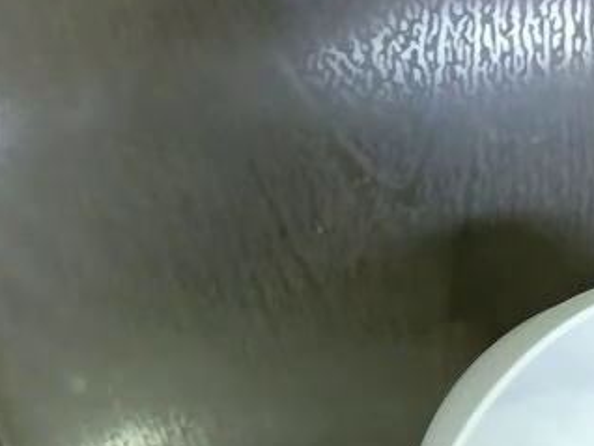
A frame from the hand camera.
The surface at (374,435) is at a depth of 8.0 inches.
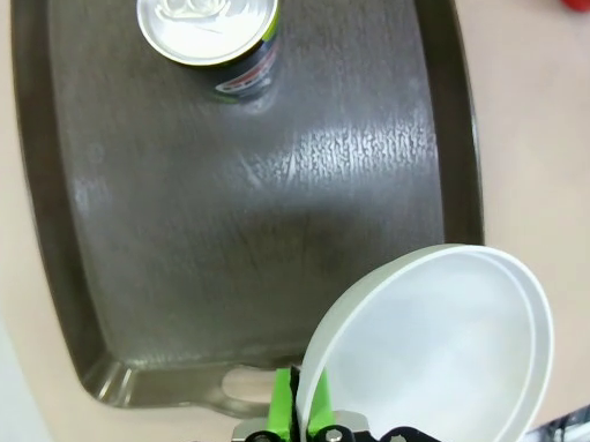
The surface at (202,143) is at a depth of 10.2 inches.
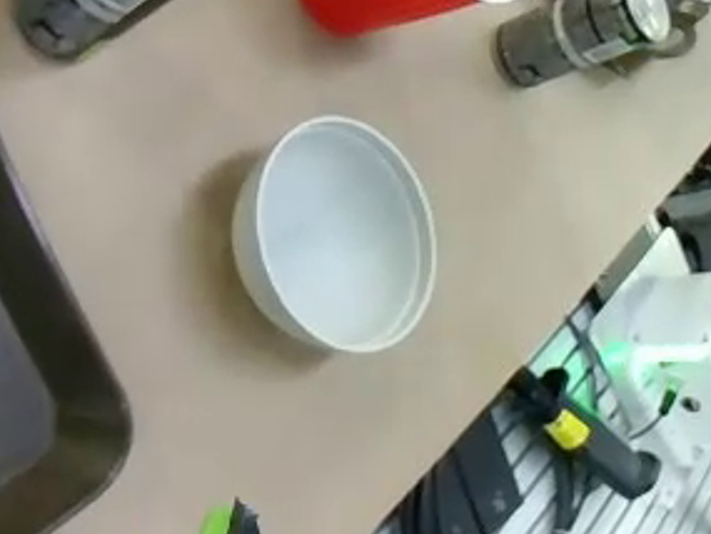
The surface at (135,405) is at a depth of 15.3 inches.
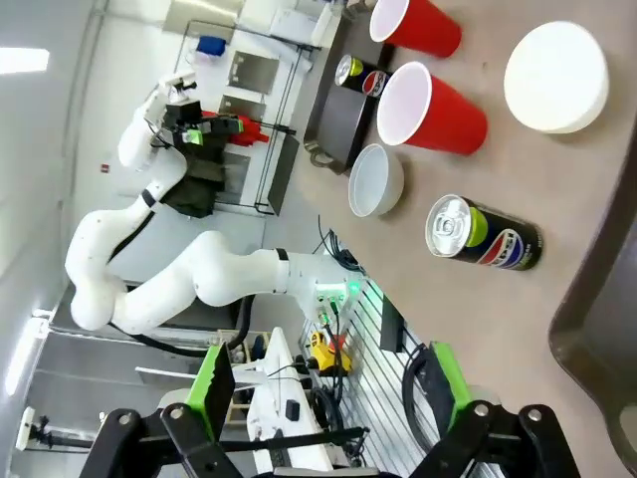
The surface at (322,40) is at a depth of 80.0 inches.
